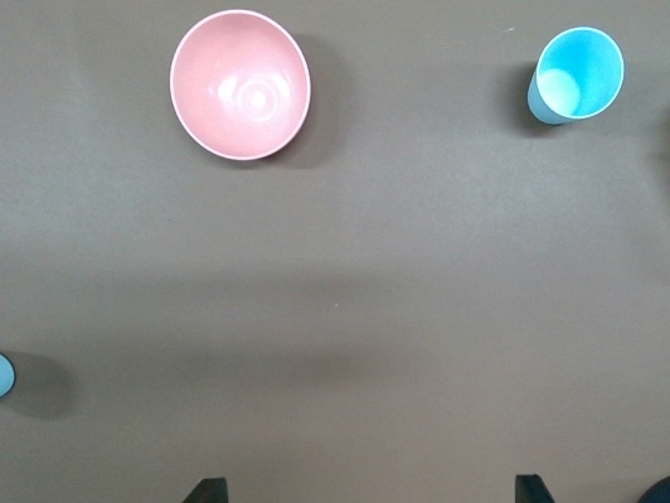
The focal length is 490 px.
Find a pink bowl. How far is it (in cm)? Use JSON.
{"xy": [239, 68], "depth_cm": 49.1}
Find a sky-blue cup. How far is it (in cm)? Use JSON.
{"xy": [577, 78], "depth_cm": 49.0}
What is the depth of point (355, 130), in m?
0.510
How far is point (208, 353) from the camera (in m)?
0.558
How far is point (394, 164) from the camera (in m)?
0.515
